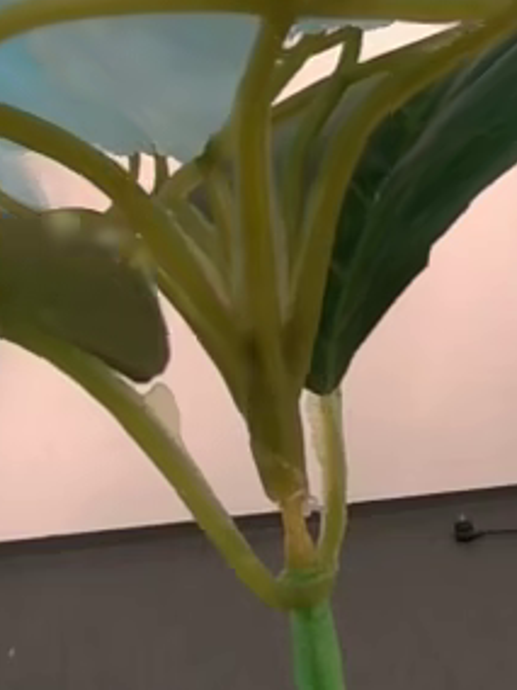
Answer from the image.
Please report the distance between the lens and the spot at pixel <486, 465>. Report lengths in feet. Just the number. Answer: 6.8
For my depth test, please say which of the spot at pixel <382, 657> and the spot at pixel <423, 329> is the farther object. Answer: spot at pixel <423, 329>
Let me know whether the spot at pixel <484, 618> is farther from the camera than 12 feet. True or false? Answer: false
